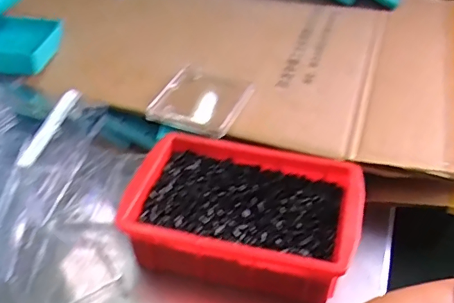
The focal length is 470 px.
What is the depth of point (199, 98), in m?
0.508
